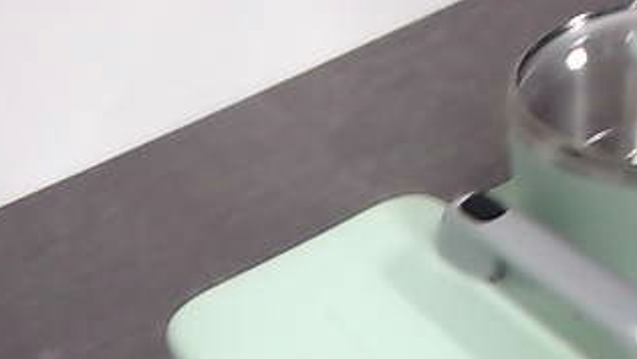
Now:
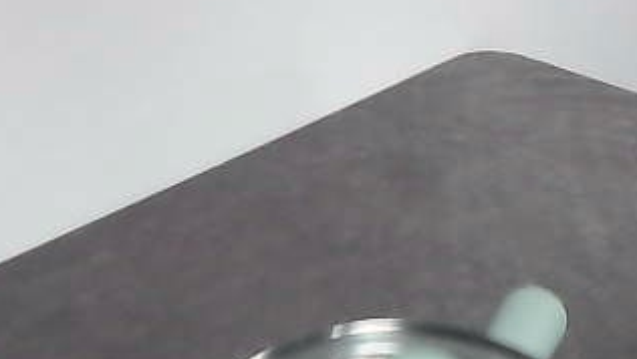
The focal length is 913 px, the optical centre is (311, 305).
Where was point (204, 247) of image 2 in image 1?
[523, 25]
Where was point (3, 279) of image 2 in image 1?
[361, 56]
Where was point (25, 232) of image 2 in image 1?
[377, 22]
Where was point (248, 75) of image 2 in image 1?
out of view
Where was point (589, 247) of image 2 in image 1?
out of view
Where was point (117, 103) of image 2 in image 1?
out of view
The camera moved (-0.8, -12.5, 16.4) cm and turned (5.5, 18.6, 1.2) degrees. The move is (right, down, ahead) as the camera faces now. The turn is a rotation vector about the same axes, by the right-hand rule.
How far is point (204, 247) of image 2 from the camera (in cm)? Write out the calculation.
Match in image 1: (523, 25)
Lens distortion: small
With the camera's turn undone = (523, 25) rotated by (-5.5, -18.6, -1.2) degrees = (216, 123)
Parallax in y = 123 - 247 = -124 px
Pixels from centre = 123 - 305 = -182 px
Depth = (focal length * move down - pixels from centre * move ahead) / parallax = (913 * (-12.5) - (-182) * 16.4) / (-124) = (-11412.5 - (-2984.8)) / (-124) = -8427.7 / (-124) = 68.0 cm
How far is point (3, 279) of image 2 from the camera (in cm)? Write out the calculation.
Match in image 1: (361, 56)
Lens distortion: small
With the camera's turn undone = (361, 56) rotated by (-5.5, -18.6, -1.2) degrees = (56, 144)
Parallax in y = 144 - 279 = -135 px
Pixels from centre = 144 - 305 = -161 px
Depth = (focal length * move down - pixels from centre * move ahead) / parallax = (913 * (-12.5) - (-161) * 16.4) / (-135) = (-11412.5 - (-2640.4)) / (-135) = -8772.1 / (-135) = 65.0 cm
